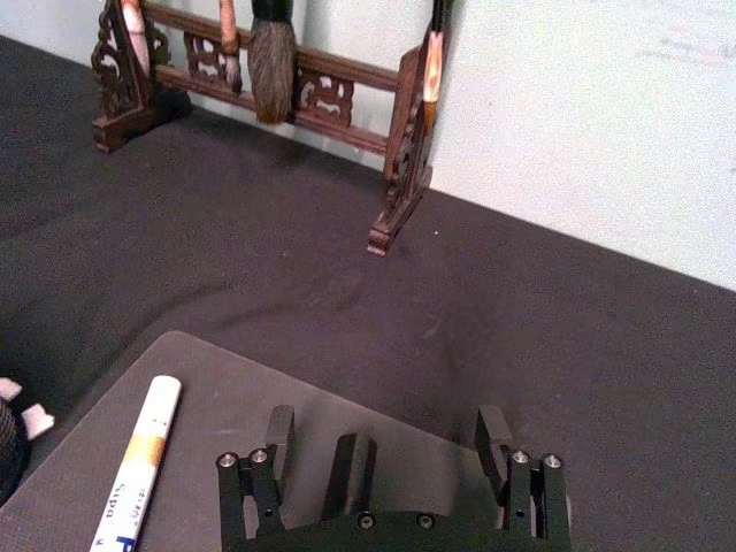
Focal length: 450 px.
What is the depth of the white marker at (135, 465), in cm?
18.8
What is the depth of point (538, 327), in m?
0.284
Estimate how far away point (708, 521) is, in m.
0.210
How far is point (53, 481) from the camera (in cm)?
19.6
